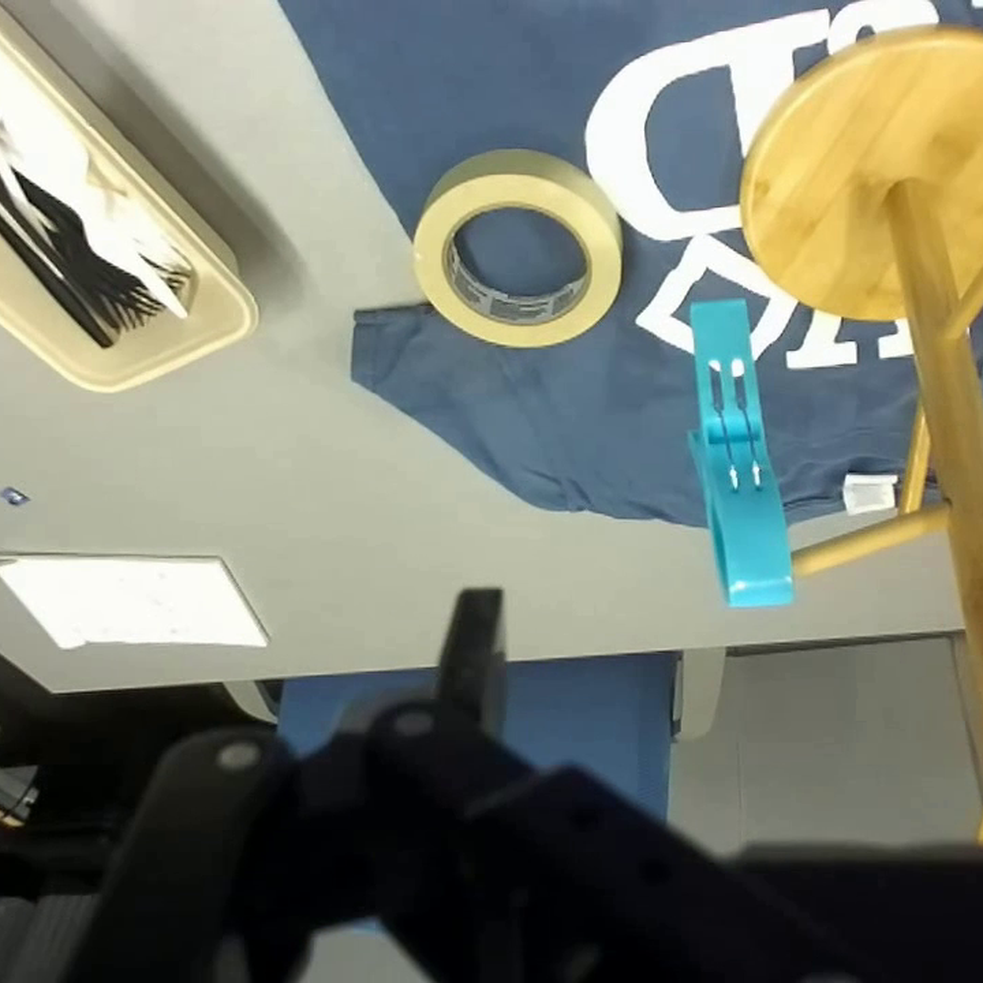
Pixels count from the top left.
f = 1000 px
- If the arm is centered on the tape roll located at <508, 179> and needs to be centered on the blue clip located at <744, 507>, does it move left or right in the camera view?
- Right.
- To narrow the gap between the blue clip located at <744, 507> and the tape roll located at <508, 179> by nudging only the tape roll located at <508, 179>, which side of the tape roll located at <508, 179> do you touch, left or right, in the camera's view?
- Left.
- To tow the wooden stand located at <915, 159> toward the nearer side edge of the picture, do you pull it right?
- Yes.
